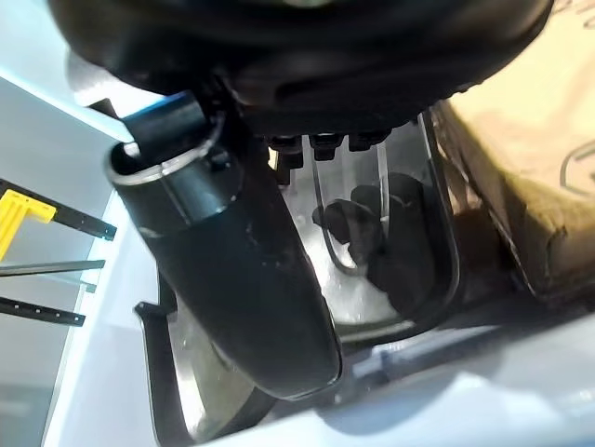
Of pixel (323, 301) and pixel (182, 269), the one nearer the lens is pixel (182, 269).
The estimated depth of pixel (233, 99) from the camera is 5cm.
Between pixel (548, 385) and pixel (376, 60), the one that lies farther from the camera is pixel (548, 385).
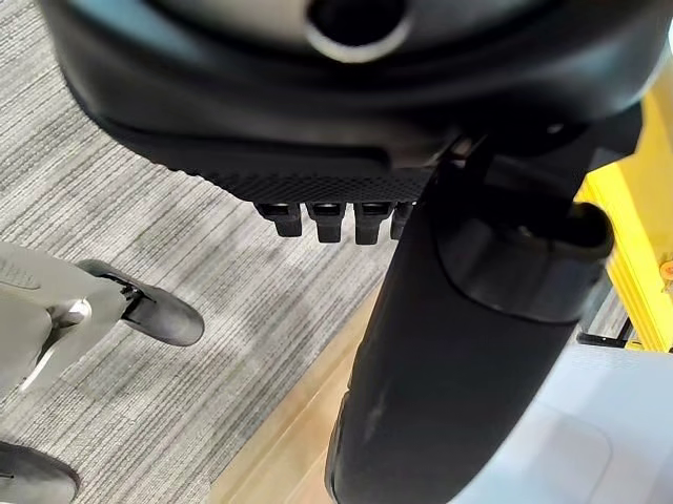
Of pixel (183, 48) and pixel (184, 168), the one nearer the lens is pixel (183, 48).
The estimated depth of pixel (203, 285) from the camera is 54cm.
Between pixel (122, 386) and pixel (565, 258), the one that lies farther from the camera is pixel (122, 386).
